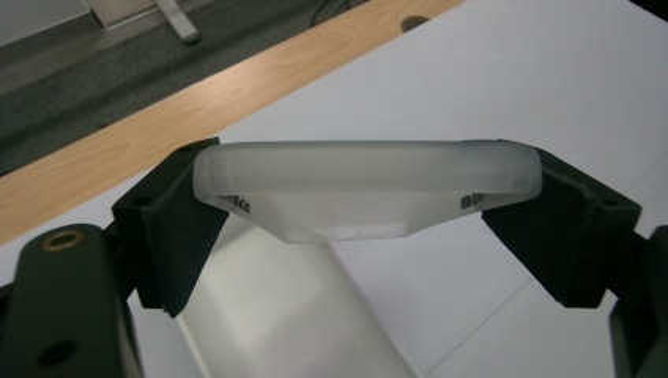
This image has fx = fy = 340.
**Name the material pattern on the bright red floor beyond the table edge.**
The floor is dark grey, not bright red.

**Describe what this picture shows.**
A black two-fingered gripper holds a translucent, pale piece with small slots above a white surface, with a whitish tray-like object below and a wood-coloured edge and dark grey floor behind.

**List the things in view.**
Black gripper fingers, translucent slotted piece, whitish tray-like object, white surface, wood-coloured edge, dark grey floor

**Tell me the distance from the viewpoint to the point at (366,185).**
0.077 meters

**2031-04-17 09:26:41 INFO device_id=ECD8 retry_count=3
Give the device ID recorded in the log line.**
ECD8

